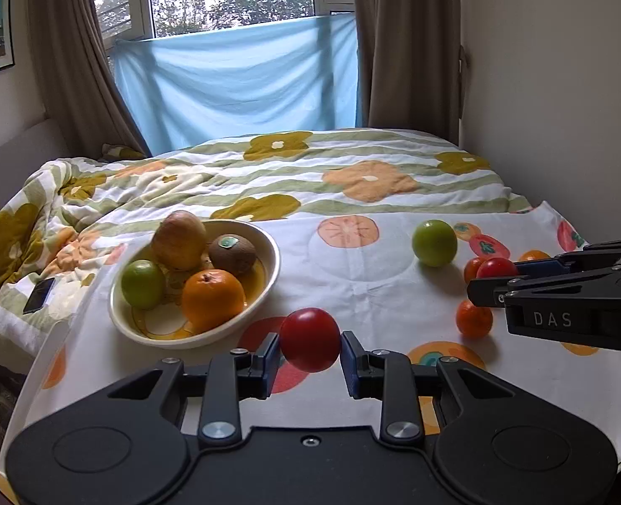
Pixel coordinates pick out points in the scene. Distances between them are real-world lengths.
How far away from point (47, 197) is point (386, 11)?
1543mm

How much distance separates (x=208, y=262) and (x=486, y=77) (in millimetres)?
1361

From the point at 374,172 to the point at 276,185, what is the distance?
1.036ft

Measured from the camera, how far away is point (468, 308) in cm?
25.5

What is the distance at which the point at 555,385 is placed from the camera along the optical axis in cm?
20.4

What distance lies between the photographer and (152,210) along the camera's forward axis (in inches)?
35.97

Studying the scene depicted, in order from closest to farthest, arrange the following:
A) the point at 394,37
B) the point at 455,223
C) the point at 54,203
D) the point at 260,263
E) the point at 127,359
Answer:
the point at 127,359
the point at 260,263
the point at 455,223
the point at 54,203
the point at 394,37

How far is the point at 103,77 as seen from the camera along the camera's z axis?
1.161 meters

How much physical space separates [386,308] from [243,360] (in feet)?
0.724

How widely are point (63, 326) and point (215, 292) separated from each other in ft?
0.655

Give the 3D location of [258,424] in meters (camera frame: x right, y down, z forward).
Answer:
(-0.041, 0.133, 0.214)

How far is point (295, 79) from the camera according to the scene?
1433mm

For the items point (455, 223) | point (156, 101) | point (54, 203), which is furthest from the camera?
point (156, 101)

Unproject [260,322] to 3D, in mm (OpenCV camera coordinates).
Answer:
(-49, 68, 297)

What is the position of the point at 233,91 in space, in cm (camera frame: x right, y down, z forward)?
(-39.5, -83.9, 143.5)

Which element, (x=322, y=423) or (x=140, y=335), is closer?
(x=322, y=423)

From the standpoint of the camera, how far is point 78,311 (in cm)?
30.0

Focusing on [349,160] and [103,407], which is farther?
[349,160]

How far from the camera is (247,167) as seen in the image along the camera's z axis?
109.3 cm

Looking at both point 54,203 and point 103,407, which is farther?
point 54,203

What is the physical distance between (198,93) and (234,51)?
11.37 inches

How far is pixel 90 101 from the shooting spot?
4.046 feet

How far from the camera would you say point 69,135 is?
1262 millimetres
